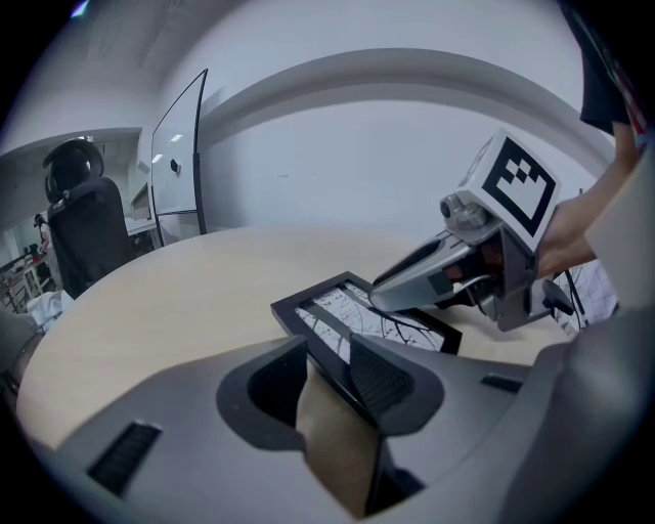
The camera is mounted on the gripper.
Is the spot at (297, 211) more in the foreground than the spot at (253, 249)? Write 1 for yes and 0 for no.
0
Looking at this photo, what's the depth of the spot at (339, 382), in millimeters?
89 millimeters.
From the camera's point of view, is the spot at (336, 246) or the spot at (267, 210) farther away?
The spot at (267, 210).
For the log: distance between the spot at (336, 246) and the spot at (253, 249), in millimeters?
226 millimeters.
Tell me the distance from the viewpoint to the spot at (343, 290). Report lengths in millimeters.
166 millimeters.
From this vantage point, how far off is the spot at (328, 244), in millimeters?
435 millimeters.
